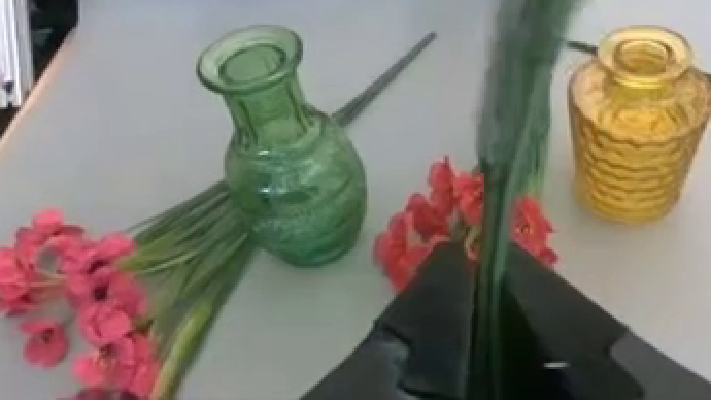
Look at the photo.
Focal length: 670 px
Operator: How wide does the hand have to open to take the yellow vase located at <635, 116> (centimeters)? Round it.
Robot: 7 centimeters
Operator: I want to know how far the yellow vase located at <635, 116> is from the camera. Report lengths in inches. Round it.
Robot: 13 inches
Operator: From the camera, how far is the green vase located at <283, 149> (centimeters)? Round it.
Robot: 33 centimeters
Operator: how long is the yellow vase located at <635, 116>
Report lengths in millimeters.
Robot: 110 millimeters
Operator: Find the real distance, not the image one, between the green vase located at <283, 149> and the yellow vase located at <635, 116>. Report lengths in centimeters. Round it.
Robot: 18 centimeters
